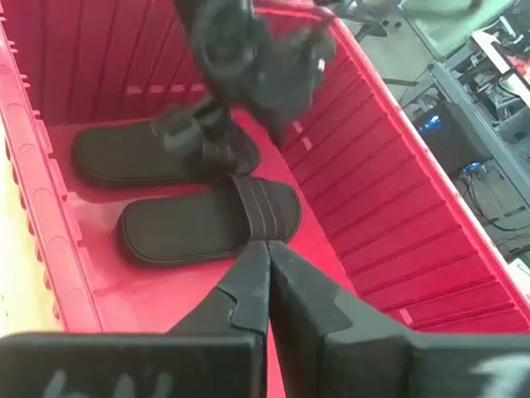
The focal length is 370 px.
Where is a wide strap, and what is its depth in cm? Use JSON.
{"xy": [259, 202], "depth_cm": 48.7}
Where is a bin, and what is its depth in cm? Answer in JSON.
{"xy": [88, 64], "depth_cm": 40.6}
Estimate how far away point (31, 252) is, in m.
0.392
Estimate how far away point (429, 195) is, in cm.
46.0
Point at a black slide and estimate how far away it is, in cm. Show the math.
Pixel: (191, 228)
Edge pixels: (201, 192), (219, 257)
Size in pixels = sqrt((219 - 201)^2 + (257 - 192)^2) = 67 px
True size ≈ 8.9 cm
Distance from the camera = focal length * true size / size in pixels = 370 * 8.9 / 67 = 49.1 cm
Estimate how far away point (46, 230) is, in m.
0.211
